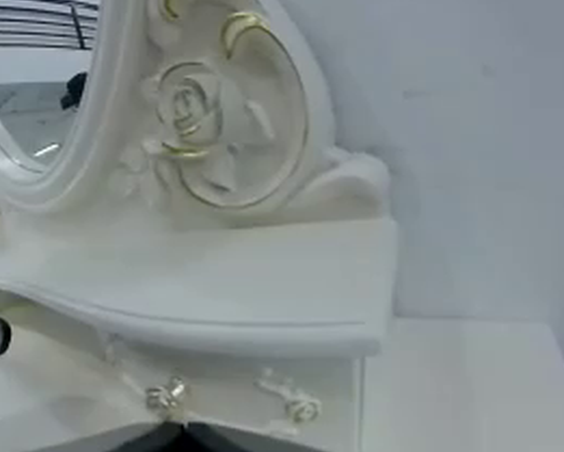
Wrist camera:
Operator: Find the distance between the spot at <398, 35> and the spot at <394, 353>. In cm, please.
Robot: Looks like 22cm.
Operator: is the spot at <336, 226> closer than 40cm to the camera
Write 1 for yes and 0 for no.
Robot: 1
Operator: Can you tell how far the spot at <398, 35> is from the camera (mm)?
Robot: Around 214mm.
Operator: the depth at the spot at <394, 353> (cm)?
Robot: I'd estimate 23cm.
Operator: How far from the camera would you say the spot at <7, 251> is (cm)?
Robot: Maybe 39cm.
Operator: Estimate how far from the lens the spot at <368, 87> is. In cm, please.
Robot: Close to 23cm.
